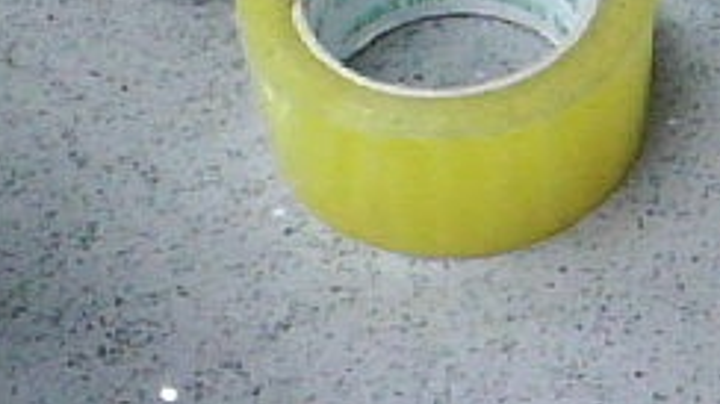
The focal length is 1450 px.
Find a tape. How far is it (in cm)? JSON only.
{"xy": [432, 172], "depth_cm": 36.2}
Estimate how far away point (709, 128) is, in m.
0.412
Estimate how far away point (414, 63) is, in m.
0.435
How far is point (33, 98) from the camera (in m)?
0.435
